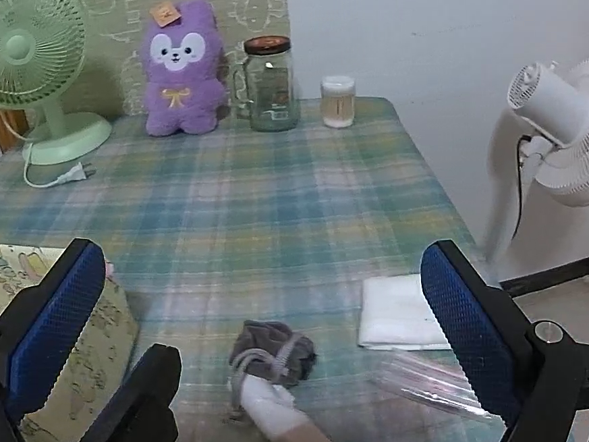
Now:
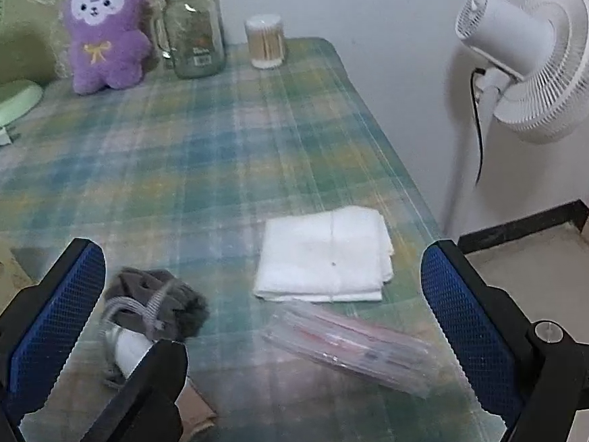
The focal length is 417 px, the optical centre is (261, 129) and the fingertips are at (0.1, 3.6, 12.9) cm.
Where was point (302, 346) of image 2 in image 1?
[403, 387]
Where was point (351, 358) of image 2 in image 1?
[445, 395]
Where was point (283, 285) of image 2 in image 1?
[385, 337]
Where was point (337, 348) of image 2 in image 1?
[432, 388]
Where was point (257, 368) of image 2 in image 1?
[363, 406]
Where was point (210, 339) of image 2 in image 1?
[320, 382]
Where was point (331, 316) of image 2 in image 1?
[426, 362]
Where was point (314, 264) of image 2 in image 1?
[410, 320]
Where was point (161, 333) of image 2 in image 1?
[286, 378]
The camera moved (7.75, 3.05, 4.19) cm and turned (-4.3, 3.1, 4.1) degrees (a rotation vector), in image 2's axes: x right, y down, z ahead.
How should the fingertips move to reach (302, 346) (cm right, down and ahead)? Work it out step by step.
Match in image 1: (403, 387)
Lens distortion: too large to triangulate
Depth by eye ≈ 22.7 cm
Right of the camera ≈ 2.5 cm
Down from the camera ≈ 13.2 cm
Offset = (right, down, depth) − fingertips = (2.5, 13.2, 22.7) − (0.1, 3.6, 12.9) = (2.4, 9.6, 9.8) cm
Would closing now pinch that exact spot? no
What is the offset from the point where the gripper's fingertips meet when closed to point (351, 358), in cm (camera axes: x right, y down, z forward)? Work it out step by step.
Match in image 1: (445, 395)
Lens distortion: too large to triangulate
Depth by eye ≈ 20.5 cm
Right of the camera ≈ 5.1 cm
Down from the camera ≈ 12.9 cm
Offset = (right, down, depth) − fingertips = (5.1, 12.9, 20.5) − (0.1, 3.6, 12.9) = (5.0, 9.3, 7.6) cm
Would closing now pinch that exact spot? no
